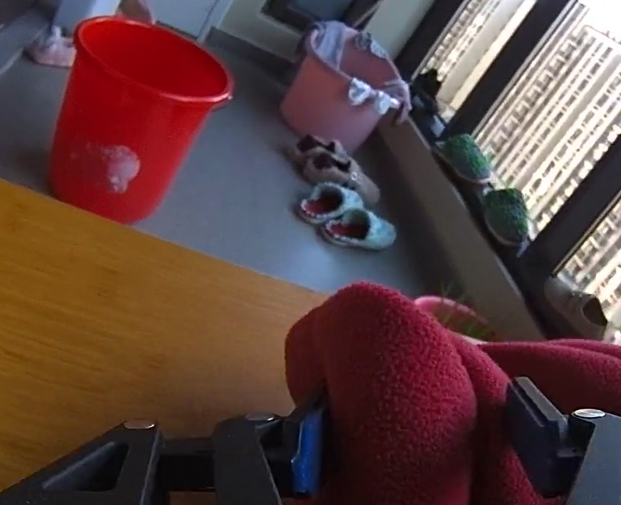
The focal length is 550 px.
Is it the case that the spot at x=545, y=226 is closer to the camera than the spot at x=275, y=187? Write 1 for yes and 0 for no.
1
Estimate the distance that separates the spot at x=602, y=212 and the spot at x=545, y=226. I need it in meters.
0.16
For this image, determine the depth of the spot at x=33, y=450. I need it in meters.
0.16
